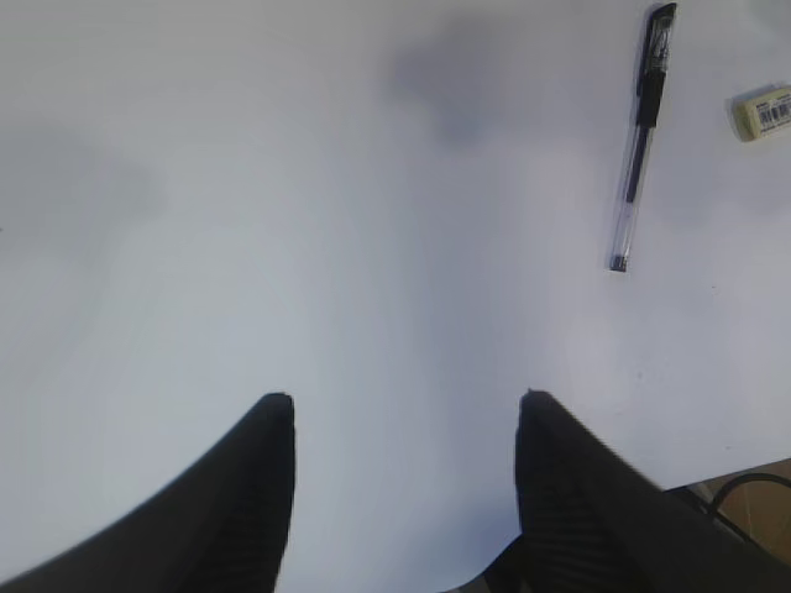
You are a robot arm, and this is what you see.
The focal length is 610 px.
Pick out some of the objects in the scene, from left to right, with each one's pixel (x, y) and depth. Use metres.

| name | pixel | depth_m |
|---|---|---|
| black pen | [654, 67] | 0.341 |
| small beige box | [757, 117] | 0.347 |

